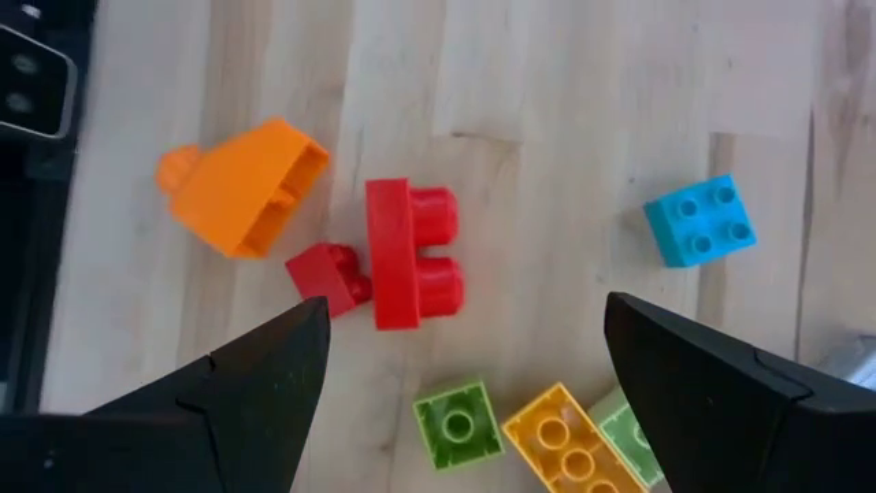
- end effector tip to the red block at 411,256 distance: 0.08 meters.
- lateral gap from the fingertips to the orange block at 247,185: Left: 0.09 meters.
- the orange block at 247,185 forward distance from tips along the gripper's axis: 0.09 meters.
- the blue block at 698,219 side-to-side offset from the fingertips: Right: 0.10 meters.
